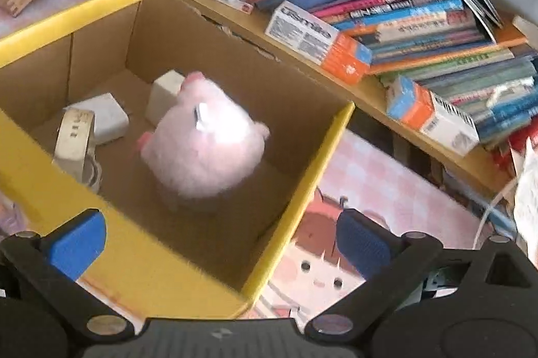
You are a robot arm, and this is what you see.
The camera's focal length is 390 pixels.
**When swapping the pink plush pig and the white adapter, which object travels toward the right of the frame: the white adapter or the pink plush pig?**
the white adapter

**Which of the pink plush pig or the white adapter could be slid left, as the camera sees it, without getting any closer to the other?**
the white adapter

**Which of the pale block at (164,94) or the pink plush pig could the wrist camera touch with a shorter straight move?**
the pink plush pig

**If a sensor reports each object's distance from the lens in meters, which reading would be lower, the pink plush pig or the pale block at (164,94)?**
the pink plush pig

